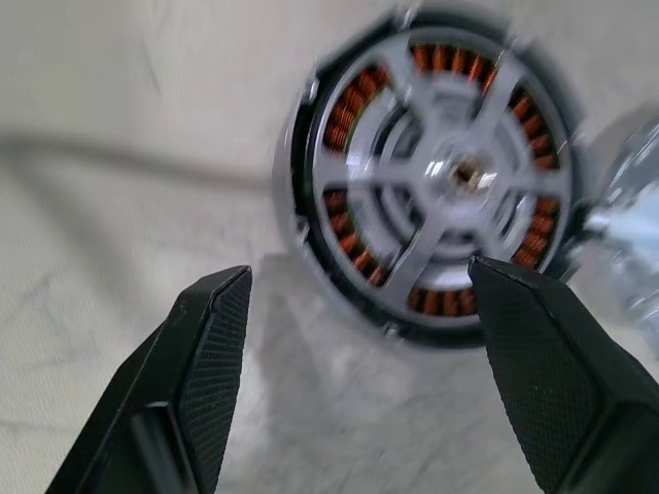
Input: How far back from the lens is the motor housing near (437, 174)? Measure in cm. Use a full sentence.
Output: The distance between the lens and the motor housing near (437, 174) is 11.7 cm.
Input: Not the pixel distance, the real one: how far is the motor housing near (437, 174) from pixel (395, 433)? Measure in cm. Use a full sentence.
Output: The 3D distance between the motor housing near (437, 174) and pixel (395, 433) comes to 8.4 cm.
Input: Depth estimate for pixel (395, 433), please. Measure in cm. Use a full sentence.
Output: Relative to the camera, pixel (395, 433) sits at a depth of 13.1 cm.
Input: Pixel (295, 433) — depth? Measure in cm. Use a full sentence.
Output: Seen from the camera, pixel (295, 433) lies at a depth of 12.4 cm.
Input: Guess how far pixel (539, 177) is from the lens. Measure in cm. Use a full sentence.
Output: From the viewpoint of this photo, pixel (539, 177) is 12.2 cm away.
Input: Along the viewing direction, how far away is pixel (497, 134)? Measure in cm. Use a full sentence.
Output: The range from the camera to pixel (497, 134) is 12.0 cm.
